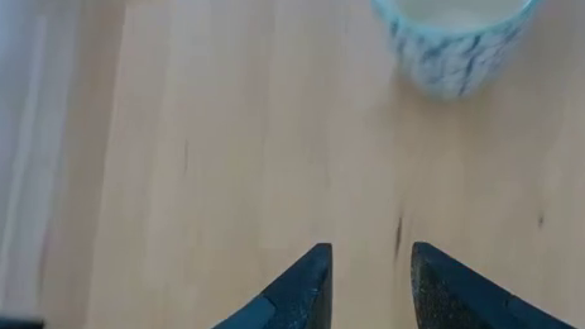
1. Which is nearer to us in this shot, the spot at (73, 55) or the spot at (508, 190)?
The spot at (508, 190)
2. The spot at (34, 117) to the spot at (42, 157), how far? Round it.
4 cm
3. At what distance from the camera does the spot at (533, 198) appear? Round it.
25 cm
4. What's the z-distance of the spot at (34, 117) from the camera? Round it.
39 cm
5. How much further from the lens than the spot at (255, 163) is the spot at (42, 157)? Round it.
6 cm
